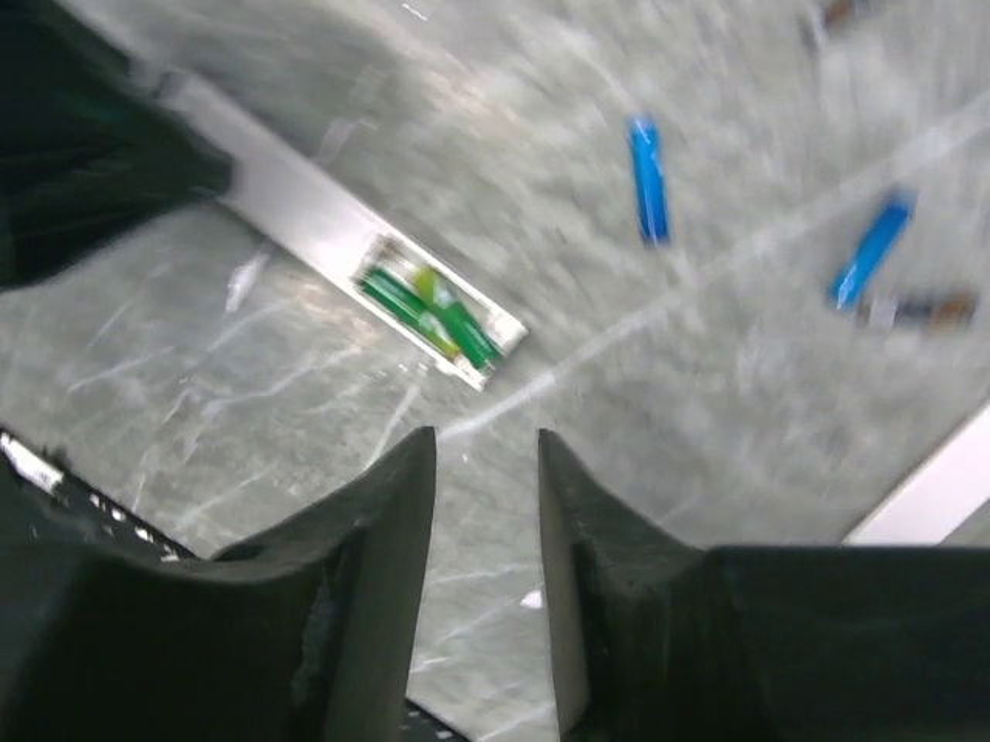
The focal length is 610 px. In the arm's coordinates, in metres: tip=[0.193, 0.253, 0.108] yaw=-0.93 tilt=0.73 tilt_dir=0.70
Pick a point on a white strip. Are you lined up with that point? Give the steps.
White strip: at (947, 490)
Spot straight below the gripper: (509, 378)
Offset right in the picture ≈ 0.174 m
Offset up in the picture ≈ -0.044 m
Picture right, in the arm's axes = (cos(yaw), sin(yaw)) = (cos(-0.93), sin(-0.93)) = (0.598, -0.802)
Picture up, in the arm's axes = (-sin(yaw), cos(yaw)) = (0.802, 0.598)
Move = offset right * picture right + offset up * picture up = 0.174 * (0.598, -0.802) + (-0.044) * (0.802, 0.598) = (0.069, -0.166) m
New position = tip + move = (0.193, 0.253) + (0.069, -0.166) = (0.262, 0.087) m
Distance to move = sqrt(0.069^2 + (-0.166)^2) = 0.180 m
Lined up (within 0.02 m)? 0.180 >= 0.02, so no
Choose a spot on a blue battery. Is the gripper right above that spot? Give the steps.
Blue battery: at (891, 220)
Spot straight below the gripper: (509, 378)
Offset right in the picture ≈ 0.139 m
Offset up in the picture ≈ 0.061 m
Picture right, in the arm's axes = (cos(yaw), sin(yaw)) = (cos(-0.93), sin(-0.93)) = (0.598, -0.802)
Picture up, in the arm's axes = (-sin(yaw), cos(yaw)) = (0.802, 0.598)
Move = offset right * picture right + offset up * picture up = 0.139 * (0.598, -0.802) + 0.061 * (0.802, 0.598) = (0.132, -0.075) m
New position = tip + move = (0.193, 0.253) + (0.132, -0.075) = (0.325, 0.178) m
Distance to move = sqrt(0.132^2 + (-0.075)^2) = 0.152 m
Lined up (within 0.02 m)? 0.152 >= 0.02, so no
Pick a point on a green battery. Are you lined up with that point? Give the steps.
Green battery: at (379, 285)
Spot straight below the gripper: (509, 378)
Offset right in the picture ≈ -0.046 m
Offset up in the picture ≈ 0.038 m
Picture right, in the arm's axes = (cos(yaw), sin(yaw)) = (cos(-0.93), sin(-0.93)) = (0.598, -0.802)
Picture up, in the arm's axes = (-sin(yaw), cos(yaw)) = (0.802, 0.598)
Move = offset right * picture right + offset up * picture up = -0.046 * (0.598, -0.802) + 0.038 * (0.802, 0.598) = (0.003, 0.060) m
New position = tip + move = (0.193, 0.253) + (0.003, 0.060) = (0.196, 0.313) m
Distance to move = sqrt(0.003^2 + 0.060^2) = 0.060 m
Lined up (within 0.02 m)? 0.060 >= 0.02, so no
